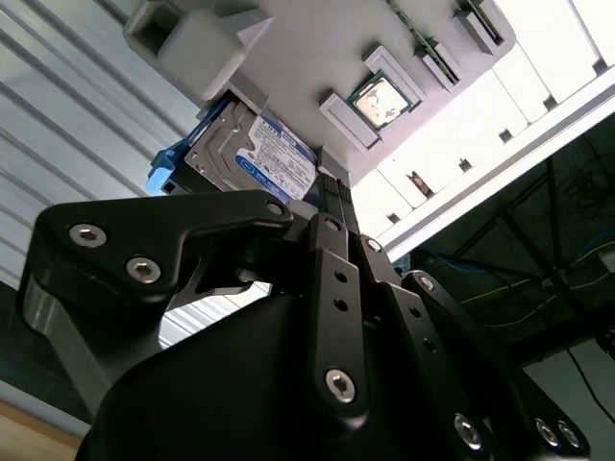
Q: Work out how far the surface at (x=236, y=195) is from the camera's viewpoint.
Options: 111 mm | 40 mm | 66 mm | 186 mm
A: 111 mm
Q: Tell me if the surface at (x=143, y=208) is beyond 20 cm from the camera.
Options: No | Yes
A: No
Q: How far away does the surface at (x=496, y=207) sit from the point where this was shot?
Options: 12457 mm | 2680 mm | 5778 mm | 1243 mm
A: 1243 mm
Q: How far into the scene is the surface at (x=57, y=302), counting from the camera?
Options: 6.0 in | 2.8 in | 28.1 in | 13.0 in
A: 2.8 in
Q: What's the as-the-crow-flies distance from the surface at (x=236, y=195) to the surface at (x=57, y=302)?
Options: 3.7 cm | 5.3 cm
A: 5.3 cm
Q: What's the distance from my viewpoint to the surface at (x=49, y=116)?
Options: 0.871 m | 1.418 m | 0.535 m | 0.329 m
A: 0.329 m
